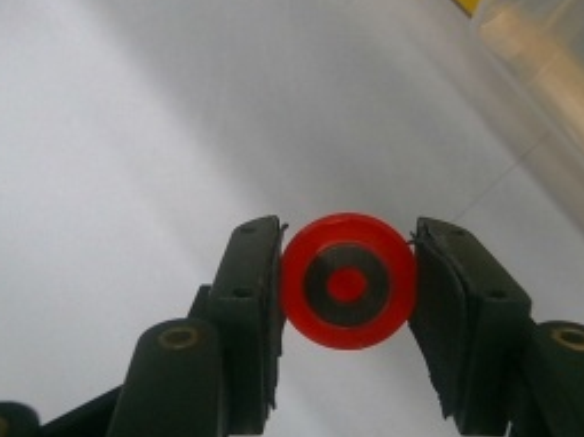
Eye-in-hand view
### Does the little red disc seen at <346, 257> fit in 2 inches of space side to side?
yes

